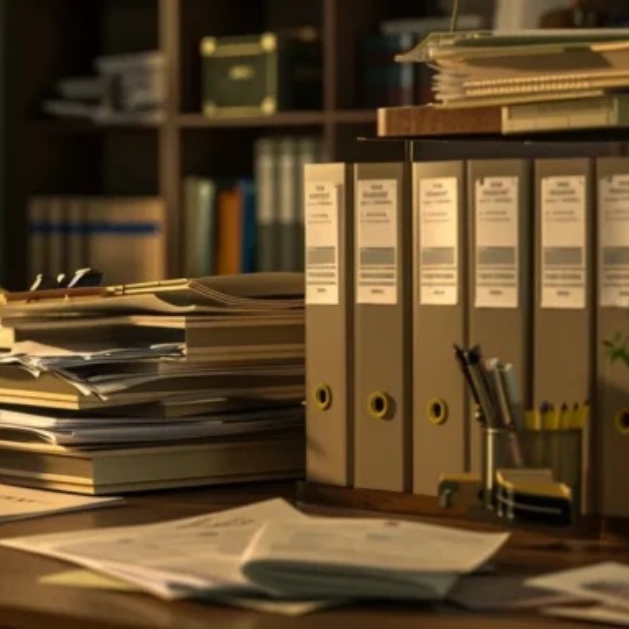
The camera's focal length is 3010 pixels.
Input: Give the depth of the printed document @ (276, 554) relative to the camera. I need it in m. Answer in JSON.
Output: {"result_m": 1.9}
